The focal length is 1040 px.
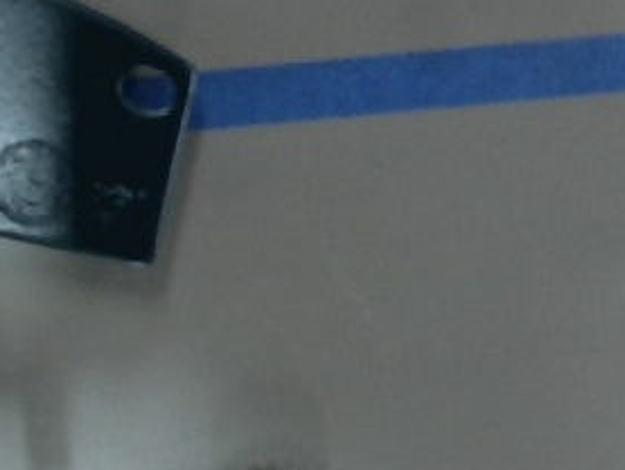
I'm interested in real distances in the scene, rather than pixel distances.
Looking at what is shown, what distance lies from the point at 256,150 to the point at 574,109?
57mm

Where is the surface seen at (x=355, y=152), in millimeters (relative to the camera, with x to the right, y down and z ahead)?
(7, -14, 186)

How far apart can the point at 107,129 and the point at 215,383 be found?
52 mm

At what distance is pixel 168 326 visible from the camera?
0.186 m

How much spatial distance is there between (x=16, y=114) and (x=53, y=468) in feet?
0.221

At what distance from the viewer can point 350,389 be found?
0.196m

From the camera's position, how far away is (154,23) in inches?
6.83

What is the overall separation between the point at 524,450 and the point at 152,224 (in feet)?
0.282

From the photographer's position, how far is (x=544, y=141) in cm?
19.2

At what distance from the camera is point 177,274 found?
18.4 cm

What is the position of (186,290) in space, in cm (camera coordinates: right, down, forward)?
(-2.3, 1.0, 18.6)

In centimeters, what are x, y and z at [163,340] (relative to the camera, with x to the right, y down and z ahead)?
(-2.7, 1.9, 18.7)

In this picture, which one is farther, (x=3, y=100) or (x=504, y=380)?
(x=504, y=380)

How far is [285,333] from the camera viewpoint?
19.1cm

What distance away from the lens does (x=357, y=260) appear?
0.624 feet

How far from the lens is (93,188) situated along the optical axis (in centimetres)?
16.9

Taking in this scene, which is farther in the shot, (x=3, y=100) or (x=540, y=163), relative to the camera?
(x=540, y=163)

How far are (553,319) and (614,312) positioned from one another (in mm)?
12

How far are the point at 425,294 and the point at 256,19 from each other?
2.31 inches

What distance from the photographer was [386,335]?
195mm
